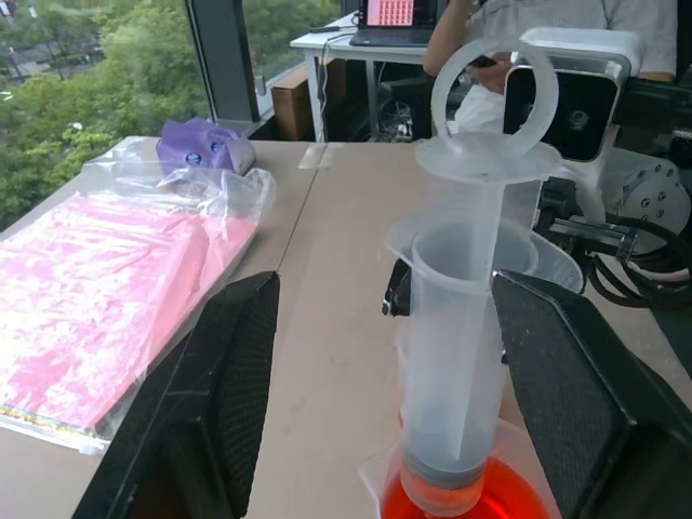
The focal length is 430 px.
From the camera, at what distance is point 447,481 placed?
0.499 feet

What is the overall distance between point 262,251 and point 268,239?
0.071 ft

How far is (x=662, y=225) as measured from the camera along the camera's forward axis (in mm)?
260

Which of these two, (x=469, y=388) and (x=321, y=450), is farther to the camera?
(x=321, y=450)

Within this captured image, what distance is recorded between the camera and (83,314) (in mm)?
379

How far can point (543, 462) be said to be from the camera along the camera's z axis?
0.077 metres

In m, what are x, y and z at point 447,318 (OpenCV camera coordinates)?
(0.027, 0.016, 0.118)

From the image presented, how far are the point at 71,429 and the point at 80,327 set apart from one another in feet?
0.308

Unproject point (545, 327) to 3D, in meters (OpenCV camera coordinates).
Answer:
(0.035, 0.012, 0.076)

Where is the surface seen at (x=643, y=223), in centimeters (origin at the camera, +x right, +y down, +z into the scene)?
(17.3, -2.2, 24.8)

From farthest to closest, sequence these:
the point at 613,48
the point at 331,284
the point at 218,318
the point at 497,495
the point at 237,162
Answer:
the point at 237,162
the point at 331,284
the point at 497,495
the point at 613,48
the point at 218,318

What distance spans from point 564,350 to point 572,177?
0.436 ft

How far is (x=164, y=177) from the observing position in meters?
0.549

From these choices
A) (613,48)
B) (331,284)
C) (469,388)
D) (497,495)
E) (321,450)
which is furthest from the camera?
(331,284)

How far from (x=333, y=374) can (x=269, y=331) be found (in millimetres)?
269

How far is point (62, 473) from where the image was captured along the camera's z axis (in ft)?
0.935

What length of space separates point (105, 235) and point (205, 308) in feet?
1.532

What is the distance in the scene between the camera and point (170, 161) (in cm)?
57.1

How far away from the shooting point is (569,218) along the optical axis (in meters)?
0.177

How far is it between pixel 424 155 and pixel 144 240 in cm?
42.4

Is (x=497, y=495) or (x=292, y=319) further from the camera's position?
(x=292, y=319)

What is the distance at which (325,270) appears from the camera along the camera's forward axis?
44.8cm

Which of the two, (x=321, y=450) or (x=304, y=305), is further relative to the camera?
(x=304, y=305)
